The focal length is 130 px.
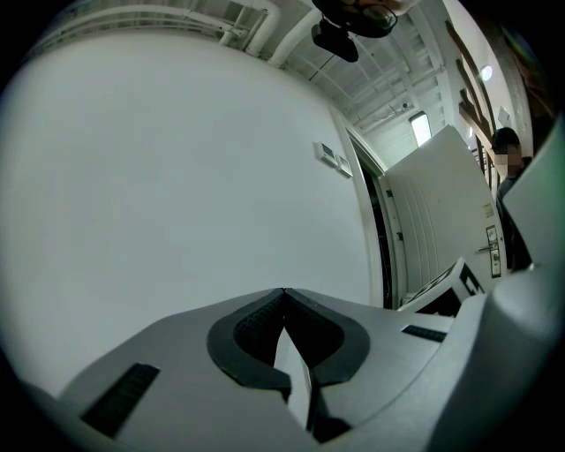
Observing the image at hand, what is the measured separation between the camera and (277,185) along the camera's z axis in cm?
29.6

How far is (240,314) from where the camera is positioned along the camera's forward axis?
6.3 centimetres

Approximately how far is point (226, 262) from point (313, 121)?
2.168ft

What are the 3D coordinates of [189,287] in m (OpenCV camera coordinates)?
(-0.133, 0.091, 0.155)

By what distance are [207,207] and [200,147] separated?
0.412 feet

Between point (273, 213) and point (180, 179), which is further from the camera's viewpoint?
point (273, 213)

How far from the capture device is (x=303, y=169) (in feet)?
1.201

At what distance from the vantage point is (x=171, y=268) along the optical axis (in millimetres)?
148

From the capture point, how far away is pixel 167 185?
0.548 feet

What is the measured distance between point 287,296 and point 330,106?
4.014 feet

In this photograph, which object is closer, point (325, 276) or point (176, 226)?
point (176, 226)

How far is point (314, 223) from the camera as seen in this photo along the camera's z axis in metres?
0.333

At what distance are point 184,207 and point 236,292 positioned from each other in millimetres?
155

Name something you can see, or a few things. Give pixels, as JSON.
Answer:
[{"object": "person", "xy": [507, 154]}]

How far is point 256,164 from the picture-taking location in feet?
0.910

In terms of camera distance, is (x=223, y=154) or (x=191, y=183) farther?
(x=223, y=154)

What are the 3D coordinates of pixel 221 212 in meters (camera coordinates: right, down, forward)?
(-0.105, -0.018, 0.211)

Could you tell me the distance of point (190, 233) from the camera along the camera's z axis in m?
0.175
